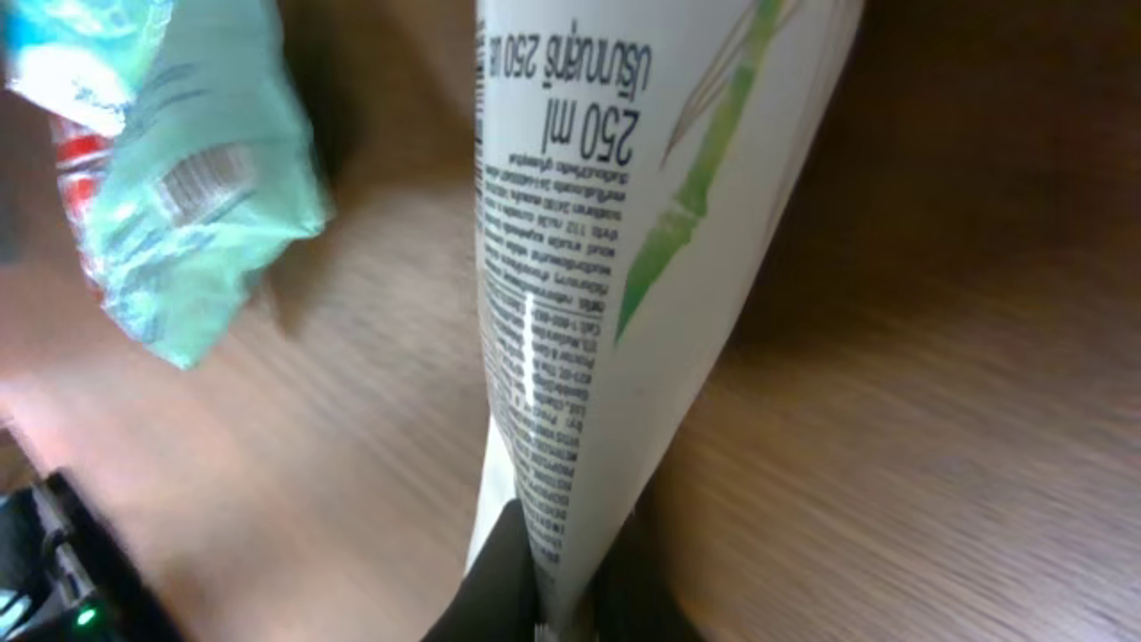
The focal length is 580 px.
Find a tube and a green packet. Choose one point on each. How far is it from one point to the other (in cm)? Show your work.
Tube: pixel (651, 98), depth ≈ 5.6 cm
Green packet: pixel (207, 198), depth ≈ 14.5 cm
Offset in the image plane ≈ 9.9 cm
Depth offset = 14.5 - 5.6 = 8.9 cm
Total distance = √(offset in the image plane² + depth offset²) = √(9.9² + 8.9²) = 13.3 cm
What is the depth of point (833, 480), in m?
0.105
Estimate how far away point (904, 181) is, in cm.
8.9
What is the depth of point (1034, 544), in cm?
8.8
